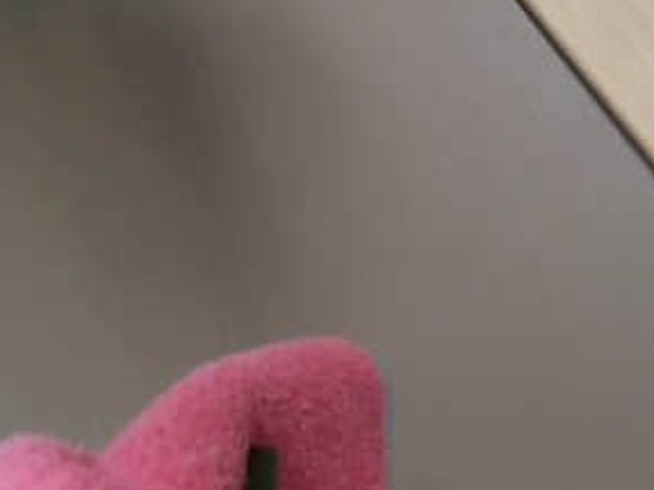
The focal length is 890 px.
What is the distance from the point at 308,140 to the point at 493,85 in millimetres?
99

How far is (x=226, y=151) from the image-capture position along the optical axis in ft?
1.571

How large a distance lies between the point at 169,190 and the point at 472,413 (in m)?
0.203

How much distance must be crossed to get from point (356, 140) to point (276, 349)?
29.3cm

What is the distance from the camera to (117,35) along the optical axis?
1.709 ft

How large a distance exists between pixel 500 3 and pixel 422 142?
0.080 m

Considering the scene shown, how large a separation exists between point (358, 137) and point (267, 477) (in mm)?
318

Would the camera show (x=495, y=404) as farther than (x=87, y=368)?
No

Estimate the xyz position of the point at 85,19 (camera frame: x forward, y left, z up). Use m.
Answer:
(0.532, 0.149, 0.140)

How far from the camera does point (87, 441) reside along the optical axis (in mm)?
478

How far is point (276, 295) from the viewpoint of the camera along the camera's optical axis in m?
0.453

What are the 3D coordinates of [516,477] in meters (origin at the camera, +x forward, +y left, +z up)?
(0.398, -0.083, -0.101)

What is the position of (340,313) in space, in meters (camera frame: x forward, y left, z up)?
(0.439, -0.007, -0.033)

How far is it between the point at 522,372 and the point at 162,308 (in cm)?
19.1

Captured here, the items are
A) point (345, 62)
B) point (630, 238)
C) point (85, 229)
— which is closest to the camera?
point (630, 238)

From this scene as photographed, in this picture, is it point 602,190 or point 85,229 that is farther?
point 85,229

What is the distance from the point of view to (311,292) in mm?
447

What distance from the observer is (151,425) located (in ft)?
0.470

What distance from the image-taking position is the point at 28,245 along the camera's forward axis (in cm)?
51.6

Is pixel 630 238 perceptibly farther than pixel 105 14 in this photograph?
No

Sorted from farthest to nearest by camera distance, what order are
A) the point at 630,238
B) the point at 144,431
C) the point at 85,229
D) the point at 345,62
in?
the point at 85,229 > the point at 345,62 > the point at 630,238 > the point at 144,431

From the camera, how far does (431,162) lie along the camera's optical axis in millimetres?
436

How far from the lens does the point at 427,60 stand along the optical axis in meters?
0.446
